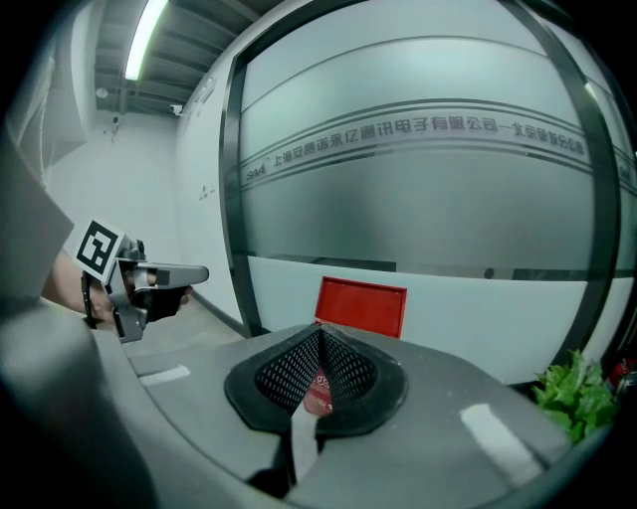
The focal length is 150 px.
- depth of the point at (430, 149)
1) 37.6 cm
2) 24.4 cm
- 1
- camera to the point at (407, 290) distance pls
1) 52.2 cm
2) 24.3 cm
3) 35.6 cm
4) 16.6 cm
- 1
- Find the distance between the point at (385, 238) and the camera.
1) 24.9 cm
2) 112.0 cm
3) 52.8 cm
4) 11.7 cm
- 3
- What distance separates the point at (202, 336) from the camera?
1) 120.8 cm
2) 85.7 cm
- 1
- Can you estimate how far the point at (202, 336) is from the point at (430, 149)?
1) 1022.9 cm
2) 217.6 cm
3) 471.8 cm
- 2
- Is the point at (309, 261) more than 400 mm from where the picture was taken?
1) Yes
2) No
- 1
